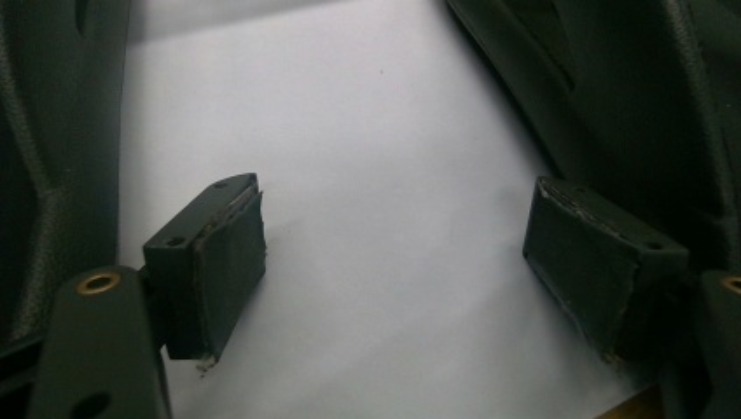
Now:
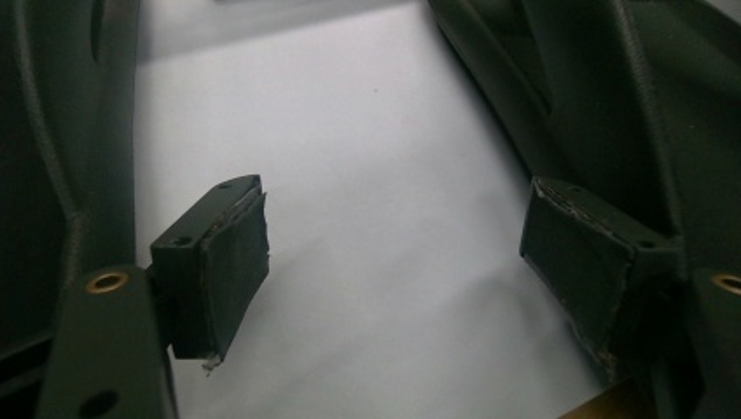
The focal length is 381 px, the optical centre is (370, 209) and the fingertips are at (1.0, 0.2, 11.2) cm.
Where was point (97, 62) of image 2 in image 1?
[81, 35]
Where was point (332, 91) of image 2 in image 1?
[336, 72]
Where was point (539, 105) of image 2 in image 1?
[560, 80]
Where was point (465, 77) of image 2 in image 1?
[477, 57]
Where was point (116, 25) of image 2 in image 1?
[106, 1]
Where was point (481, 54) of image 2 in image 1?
[495, 30]
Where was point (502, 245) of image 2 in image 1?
[515, 244]
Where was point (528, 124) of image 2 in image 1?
[548, 103]
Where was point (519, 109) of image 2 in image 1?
[538, 86]
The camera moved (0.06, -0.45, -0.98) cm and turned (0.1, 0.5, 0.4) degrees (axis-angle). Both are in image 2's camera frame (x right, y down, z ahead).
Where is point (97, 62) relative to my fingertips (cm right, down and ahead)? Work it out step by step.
In image 1: (81, 35)
Lens distortion: small
With the camera's turn undone = (81, 35) rotated by (-0.1, -0.5, -0.4) degrees = (75, 37)
Parallax in y = 37 - 62 = -25 px
Pixels from centre = 37 - 209 = -172 px
Depth = (focal length · move down - pixels from centre · move ahead) / parallax = (381 · (-0.45) - (-172) · (-0.98)) / (-25) = (-171.45 - 168.56) / (-25) = -340.01 / (-25) = 13.6 cm
Right of the camera ≈ -9.9 cm
Down from the camera ≈ -5.3 cm
Offset = (right, down, depth) - fingertips = (-9.9, -5.3, 13.6) - (1.0, 0.2, 11.2) = (-10.9, -5.5, 2.4) cm
Between the fingers? no
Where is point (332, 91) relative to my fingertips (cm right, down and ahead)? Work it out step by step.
In image 1: (336, 72)
Lens distortion: small
With the camera's turn undone = (336, 72) rotated by (-0.1, -0.5, -0.4) degrees = (332, 73)
Parallax in y = 73 - 91 = -18 px
Pixels from centre = 73 - 209 = -136 px
Depth = (focal length · move down - pixels from centre · move ahead) / parallax = (381 · (-0.45) - (-136) · (-0.98)) / (-18) = (-171.45 - 133.28) / (-18) = -304.73 / (-18) = 16.9 cm
Right of the camera = (x - centre x) · depth / focal length = (332 - 370) · 16.9 / 381 = -1.7 cm
Down from the camera = (y - centre y) · depth / focal length = (91 - 209) · 16.9 / 381 = -5.2 cm
Offset = (right, down, depth) - fingertips = (-1.7, -5.2, 16.9) - (1.0, 0.2, 11.2) = (-2.7, -5.4, 5.7) cm
Between the fingers? no
